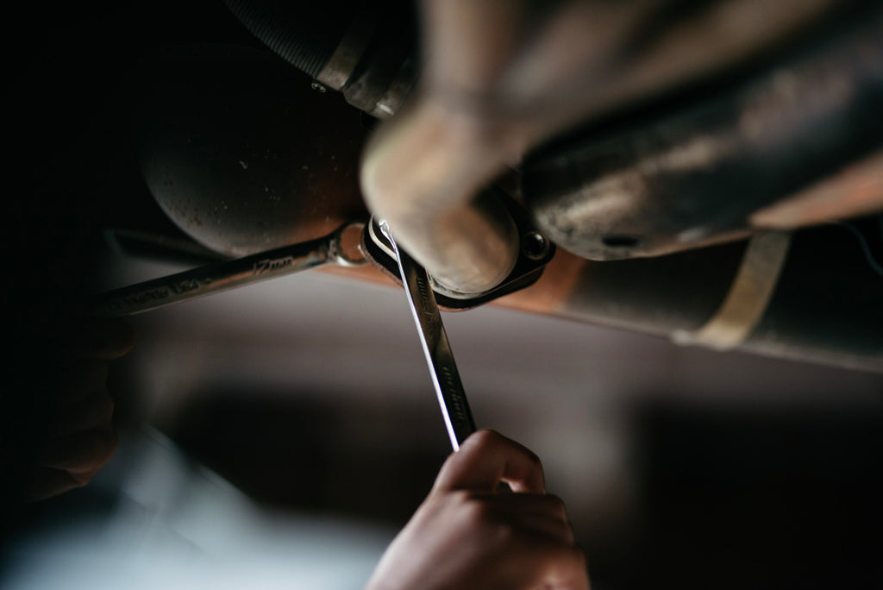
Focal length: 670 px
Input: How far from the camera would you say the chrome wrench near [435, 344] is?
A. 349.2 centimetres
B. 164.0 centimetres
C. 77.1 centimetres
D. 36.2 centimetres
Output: D
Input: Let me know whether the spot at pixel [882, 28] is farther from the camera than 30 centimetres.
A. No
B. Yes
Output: A
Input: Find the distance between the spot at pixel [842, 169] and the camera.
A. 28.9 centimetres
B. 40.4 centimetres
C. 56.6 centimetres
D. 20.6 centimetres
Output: D
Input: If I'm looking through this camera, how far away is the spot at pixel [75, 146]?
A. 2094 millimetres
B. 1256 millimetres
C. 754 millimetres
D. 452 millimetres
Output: D
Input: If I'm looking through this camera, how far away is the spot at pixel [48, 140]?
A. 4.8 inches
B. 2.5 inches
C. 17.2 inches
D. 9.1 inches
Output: C
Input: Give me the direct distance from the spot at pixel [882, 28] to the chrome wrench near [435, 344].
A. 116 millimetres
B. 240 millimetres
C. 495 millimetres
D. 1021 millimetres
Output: B
